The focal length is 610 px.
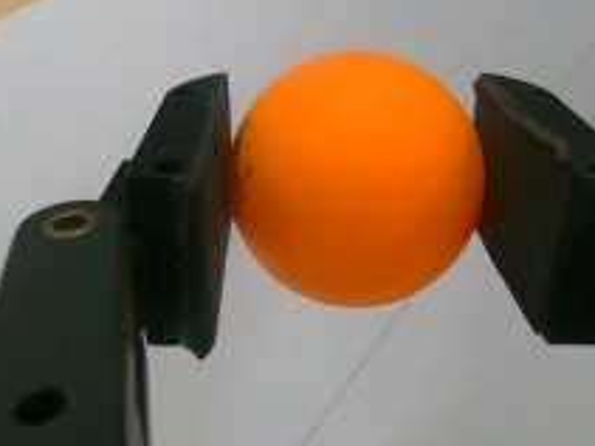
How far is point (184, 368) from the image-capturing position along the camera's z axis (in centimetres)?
25.1

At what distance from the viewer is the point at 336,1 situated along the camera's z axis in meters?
0.403

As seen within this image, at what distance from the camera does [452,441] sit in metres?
0.240

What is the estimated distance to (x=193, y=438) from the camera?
23.6cm

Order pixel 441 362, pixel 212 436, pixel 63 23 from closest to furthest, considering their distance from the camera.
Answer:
pixel 212 436 → pixel 441 362 → pixel 63 23

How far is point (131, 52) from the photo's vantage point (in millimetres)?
360

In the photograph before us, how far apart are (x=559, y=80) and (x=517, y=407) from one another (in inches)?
8.44

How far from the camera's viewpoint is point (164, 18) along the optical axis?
38.1 centimetres

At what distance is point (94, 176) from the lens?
0.304 meters

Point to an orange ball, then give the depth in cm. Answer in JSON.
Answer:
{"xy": [356, 179], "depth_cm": 7.5}

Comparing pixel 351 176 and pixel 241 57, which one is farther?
pixel 241 57

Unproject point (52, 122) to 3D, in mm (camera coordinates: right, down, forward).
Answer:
(-130, -53, 324)

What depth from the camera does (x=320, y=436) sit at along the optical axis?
238 millimetres

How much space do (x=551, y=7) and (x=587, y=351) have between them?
262 millimetres

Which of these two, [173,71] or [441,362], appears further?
[173,71]

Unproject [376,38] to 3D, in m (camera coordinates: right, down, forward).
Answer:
(0.051, -0.118, 0.382)

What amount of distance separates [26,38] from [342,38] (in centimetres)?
19.2

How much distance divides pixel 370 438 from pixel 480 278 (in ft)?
0.300
